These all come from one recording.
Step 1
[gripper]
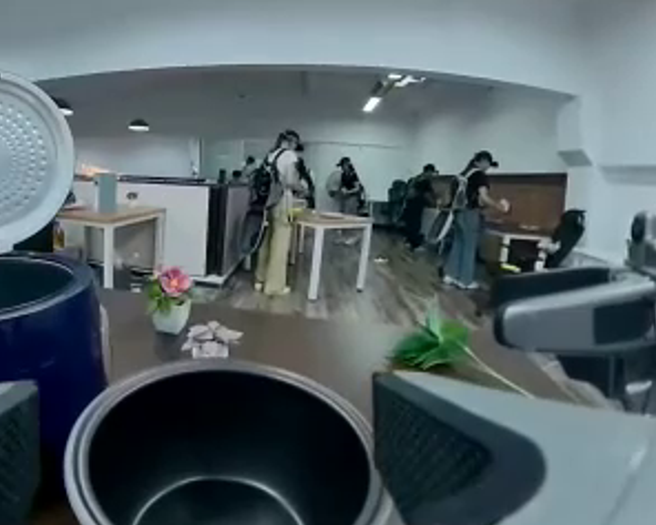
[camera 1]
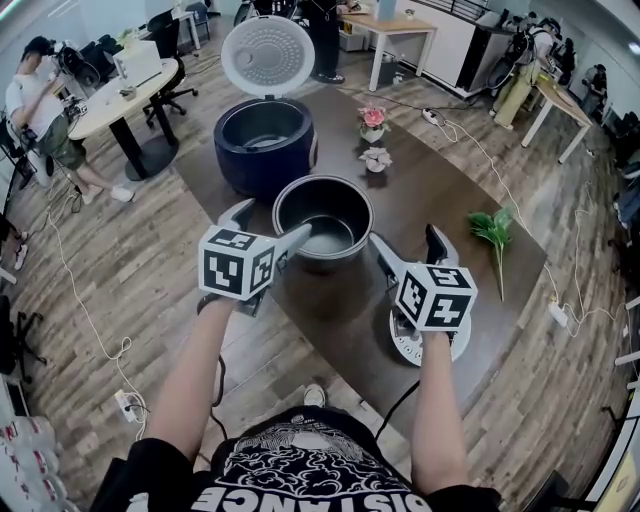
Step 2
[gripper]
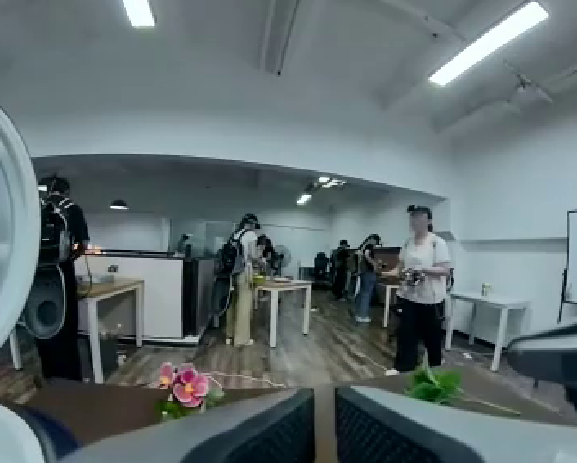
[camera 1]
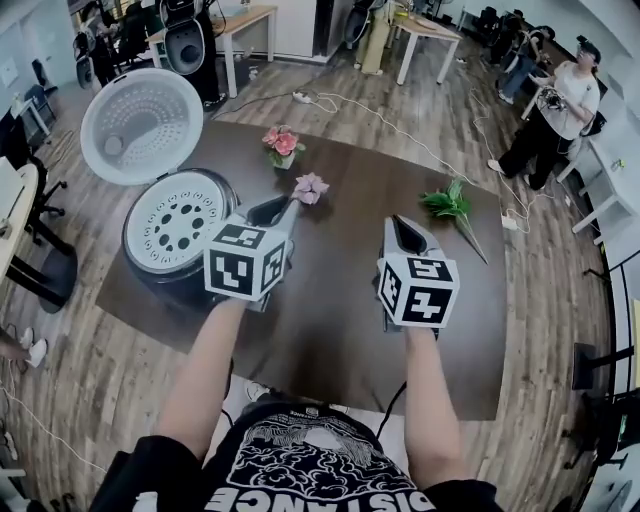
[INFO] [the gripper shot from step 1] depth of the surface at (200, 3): 2.40 m
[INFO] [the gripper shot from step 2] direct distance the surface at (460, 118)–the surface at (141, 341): 4.74 m
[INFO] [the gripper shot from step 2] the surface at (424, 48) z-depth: 2.14 m
